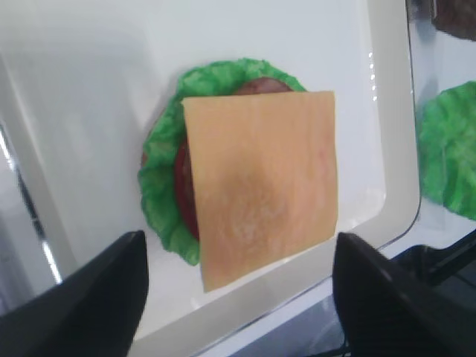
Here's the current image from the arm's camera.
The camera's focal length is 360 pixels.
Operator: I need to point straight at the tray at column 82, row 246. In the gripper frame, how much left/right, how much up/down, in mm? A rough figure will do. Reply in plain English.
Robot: The sideways and vertical offset from the gripper's axis to the tray at column 82, row 246 is 78 mm left and 35 mm down.
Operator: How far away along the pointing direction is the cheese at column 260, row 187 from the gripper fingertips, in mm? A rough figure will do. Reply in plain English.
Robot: In the gripper's forward direction, the gap from the tips to the cheese at column 260, row 187 measures 49 mm.
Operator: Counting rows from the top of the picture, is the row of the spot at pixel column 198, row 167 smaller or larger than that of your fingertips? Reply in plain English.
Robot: The row number is smaller for the spot at pixel column 198, row 167.
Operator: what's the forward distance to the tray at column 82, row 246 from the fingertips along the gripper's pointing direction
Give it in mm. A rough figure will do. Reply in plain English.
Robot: Along where the gripper points, the separation between its tips and the tray at column 82, row 246 is 52 mm.
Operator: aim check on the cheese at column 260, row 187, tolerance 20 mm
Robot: Yep
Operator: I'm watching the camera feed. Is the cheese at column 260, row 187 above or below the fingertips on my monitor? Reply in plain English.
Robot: In the picture, the cheese at column 260, row 187 is above the fingertips.
